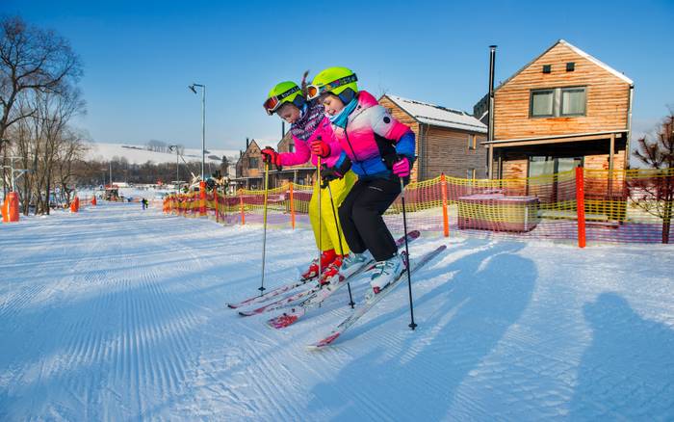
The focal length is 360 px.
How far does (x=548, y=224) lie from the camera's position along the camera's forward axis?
1139 cm

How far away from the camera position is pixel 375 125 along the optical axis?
314 centimetres

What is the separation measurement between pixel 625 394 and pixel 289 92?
374 cm

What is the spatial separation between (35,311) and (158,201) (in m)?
62.3

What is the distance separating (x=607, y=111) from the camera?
1543 cm

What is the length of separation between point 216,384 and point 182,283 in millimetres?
2915

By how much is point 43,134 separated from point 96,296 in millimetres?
38256

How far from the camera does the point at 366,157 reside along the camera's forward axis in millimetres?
3287

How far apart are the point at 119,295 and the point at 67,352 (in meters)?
1.72

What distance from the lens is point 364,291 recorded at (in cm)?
419

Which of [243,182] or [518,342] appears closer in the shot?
[518,342]

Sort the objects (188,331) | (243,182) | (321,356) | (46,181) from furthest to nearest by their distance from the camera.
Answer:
(243,182), (46,181), (188,331), (321,356)

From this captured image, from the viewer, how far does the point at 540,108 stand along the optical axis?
16.8 metres

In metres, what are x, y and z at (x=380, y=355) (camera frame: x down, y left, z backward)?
(0.99, -0.30, -2.48)

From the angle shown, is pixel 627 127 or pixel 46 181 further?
pixel 46 181

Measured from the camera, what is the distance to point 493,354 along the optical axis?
2.44m

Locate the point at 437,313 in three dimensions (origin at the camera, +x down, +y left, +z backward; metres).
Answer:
(0.94, -0.93, -3.32)

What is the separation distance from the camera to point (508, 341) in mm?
2633

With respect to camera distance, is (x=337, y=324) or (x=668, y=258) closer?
(x=337, y=324)

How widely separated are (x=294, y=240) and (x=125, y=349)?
20.6 feet

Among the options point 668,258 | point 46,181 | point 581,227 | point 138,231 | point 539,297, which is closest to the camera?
point 539,297

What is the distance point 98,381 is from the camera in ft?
7.17

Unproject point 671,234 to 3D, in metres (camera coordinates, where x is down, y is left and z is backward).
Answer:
(0.57, -8.08, -8.70)
